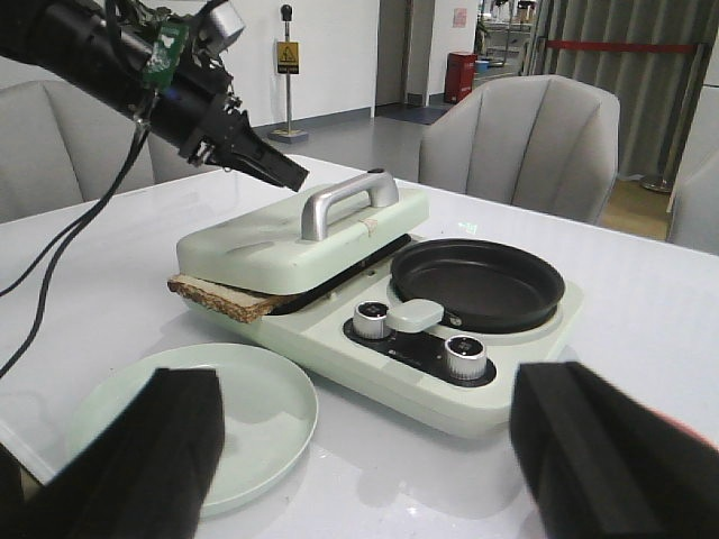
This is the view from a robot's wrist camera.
Operator: What is the depth value of the spot at pixel (378, 283)? Reply in plain English.
Robot: The range from the camera to the spot at pixel (378, 283) is 21.7 in.
Operator: How much is the distance from the spot at pixel (647, 282) to the spot at pixel (83, 298)? Reply in plain English.
Robot: The distance of the spot at pixel (647, 282) from the spot at pixel (83, 298) is about 26.9 in.
Operator: please estimate depth for the spot at pixel (612, 519)
Reply in plain English.
Robot: From the viewpoint of this photo, the spot at pixel (612, 519) is 2.7 in away.
Operator: Please report the distance between the lens and the spot at pixel (83, 298). Reply in plain English.
Robot: The spot at pixel (83, 298) lies at roughly 24.5 in from the camera.
Operator: Tell me the depth offset from the spot at pixel (647, 282) to the spot at pixel (536, 111). Reply in plain English.
Robot: Along the optical axis, the spot at pixel (536, 111) is offset behind the spot at pixel (647, 282) by 26.4 in.
